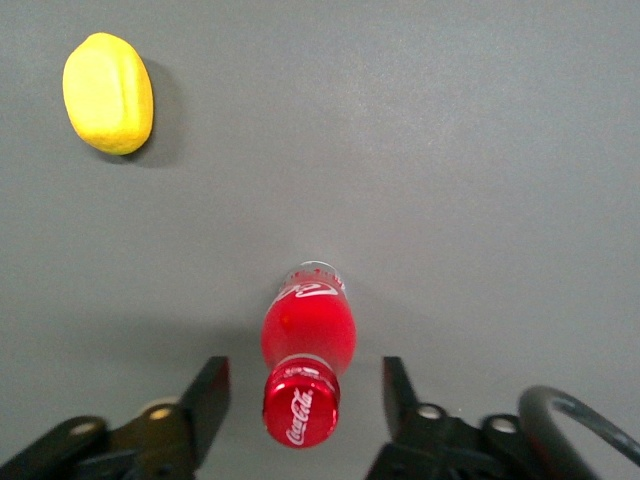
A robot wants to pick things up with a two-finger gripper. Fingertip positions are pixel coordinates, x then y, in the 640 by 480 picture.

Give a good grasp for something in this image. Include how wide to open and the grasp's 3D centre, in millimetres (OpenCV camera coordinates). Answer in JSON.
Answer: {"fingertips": [[244, 368], [363, 376]], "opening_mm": 48, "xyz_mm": [-8, 53, 154]}

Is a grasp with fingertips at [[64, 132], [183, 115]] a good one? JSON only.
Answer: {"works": true}

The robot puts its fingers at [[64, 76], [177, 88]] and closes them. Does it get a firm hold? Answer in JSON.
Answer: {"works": true}

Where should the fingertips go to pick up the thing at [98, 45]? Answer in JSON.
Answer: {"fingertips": [[127, 164], [146, 42]]}

